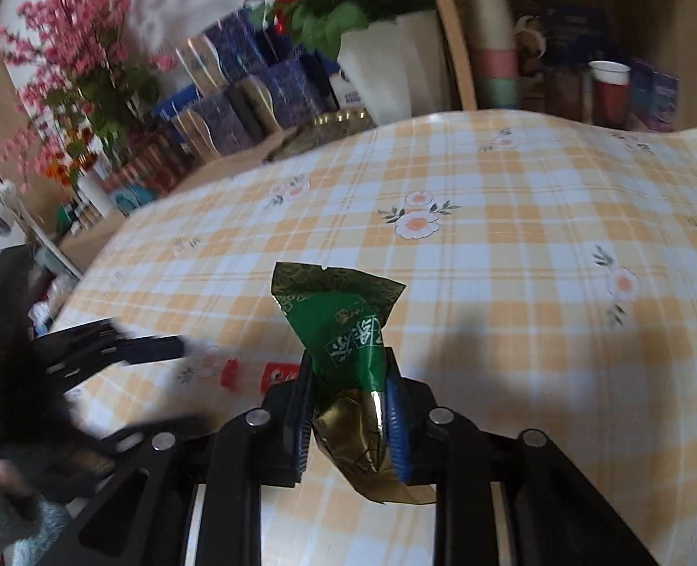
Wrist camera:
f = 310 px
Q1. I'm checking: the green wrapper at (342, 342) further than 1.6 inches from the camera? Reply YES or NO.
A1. YES

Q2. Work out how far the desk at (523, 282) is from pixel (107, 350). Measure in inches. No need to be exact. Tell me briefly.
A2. Around 11 inches, point to point.

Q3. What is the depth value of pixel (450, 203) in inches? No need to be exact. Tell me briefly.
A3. Roughly 10 inches.

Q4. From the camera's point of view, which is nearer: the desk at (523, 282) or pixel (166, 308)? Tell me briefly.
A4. The desk at (523, 282), it seems.

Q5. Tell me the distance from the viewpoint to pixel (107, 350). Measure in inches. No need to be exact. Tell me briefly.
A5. 6 inches or so.

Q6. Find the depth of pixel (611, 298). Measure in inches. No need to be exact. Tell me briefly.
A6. Approximately 6 inches.

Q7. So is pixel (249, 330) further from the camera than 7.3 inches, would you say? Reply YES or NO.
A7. YES

